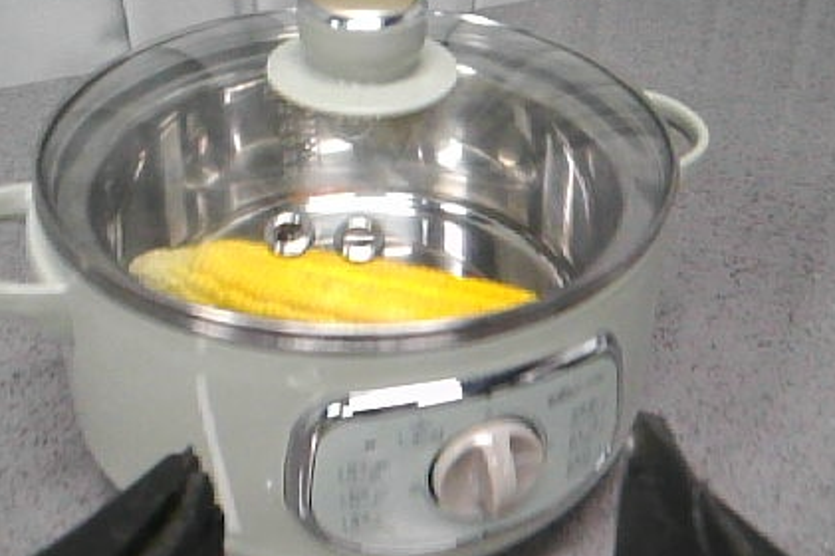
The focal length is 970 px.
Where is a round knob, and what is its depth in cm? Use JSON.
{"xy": [486, 469], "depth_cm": 30.0}
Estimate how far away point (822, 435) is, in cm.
44.7
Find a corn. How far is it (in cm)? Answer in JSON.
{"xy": [231, 273], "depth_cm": 37.9}
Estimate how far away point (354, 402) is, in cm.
29.0
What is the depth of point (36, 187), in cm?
33.2
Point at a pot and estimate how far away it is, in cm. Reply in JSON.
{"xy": [363, 124], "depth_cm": 32.7}
